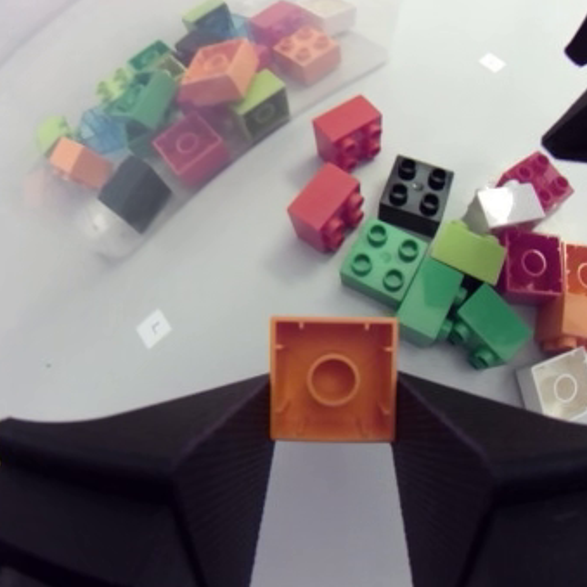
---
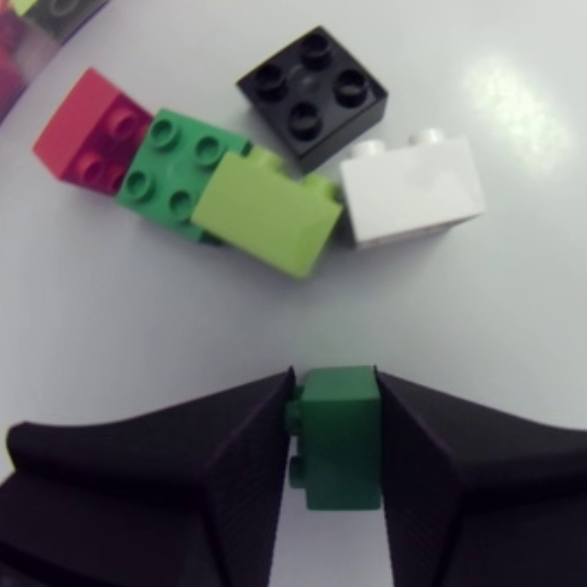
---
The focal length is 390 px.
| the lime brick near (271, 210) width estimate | 2.0 centimeters |
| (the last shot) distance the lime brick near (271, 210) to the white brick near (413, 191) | 3.3 centimeters |
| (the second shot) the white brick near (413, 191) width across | 2.0 centimeters |
